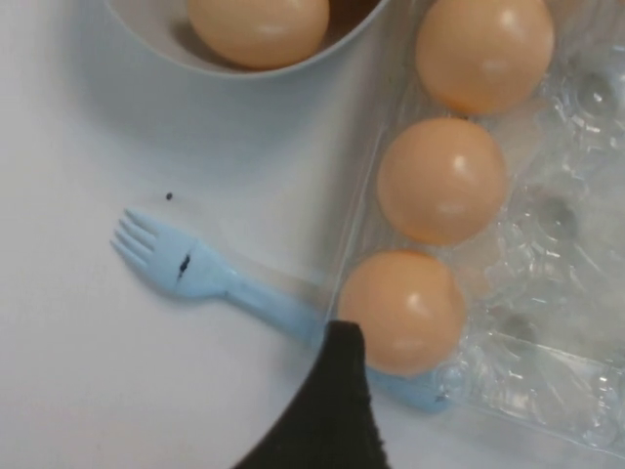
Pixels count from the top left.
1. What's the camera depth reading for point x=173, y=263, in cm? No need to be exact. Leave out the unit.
25
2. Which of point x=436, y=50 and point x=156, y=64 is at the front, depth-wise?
point x=436, y=50
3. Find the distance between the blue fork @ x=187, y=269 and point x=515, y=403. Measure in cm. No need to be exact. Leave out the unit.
15
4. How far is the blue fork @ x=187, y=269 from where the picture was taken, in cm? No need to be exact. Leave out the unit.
25
